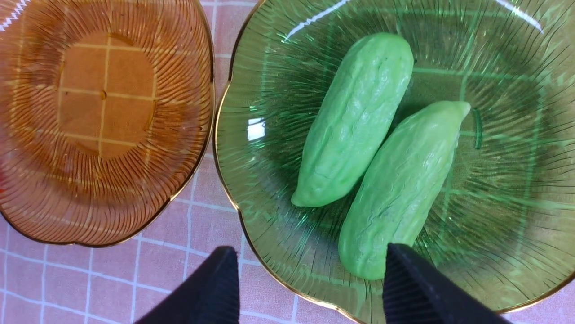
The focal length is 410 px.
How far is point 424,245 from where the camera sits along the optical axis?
283 mm

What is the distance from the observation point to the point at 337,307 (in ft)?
0.885

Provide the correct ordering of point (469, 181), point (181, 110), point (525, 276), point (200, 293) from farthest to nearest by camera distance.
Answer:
point (181, 110) → point (469, 181) → point (525, 276) → point (200, 293)

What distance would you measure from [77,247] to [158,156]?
118 mm

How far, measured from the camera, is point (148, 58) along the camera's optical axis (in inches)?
13.40

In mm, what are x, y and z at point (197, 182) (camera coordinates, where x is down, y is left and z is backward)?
(11, 79, -329)

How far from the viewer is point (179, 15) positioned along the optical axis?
1.027ft

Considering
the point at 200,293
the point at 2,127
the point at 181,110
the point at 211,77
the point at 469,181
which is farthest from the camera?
the point at 2,127

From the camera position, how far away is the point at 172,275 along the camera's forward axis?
34.1cm

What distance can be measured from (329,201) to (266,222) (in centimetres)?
5.0

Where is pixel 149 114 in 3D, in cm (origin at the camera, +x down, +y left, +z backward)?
(-4.6, 12.3, -34.2)

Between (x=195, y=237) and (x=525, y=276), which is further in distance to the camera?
(x=195, y=237)

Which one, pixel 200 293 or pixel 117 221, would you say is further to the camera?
pixel 117 221

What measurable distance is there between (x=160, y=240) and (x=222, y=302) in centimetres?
26.4

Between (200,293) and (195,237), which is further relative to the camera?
(195,237)

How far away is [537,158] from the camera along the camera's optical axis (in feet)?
0.858

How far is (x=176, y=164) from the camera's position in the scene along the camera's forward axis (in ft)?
1.065

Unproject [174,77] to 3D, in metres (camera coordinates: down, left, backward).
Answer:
(-0.075, 0.100, -0.334)

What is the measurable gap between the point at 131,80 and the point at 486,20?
0.275 m

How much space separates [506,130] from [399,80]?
0.269ft

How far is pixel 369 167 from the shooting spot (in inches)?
10.24

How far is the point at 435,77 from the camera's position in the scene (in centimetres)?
28.0

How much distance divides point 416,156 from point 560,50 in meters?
0.106
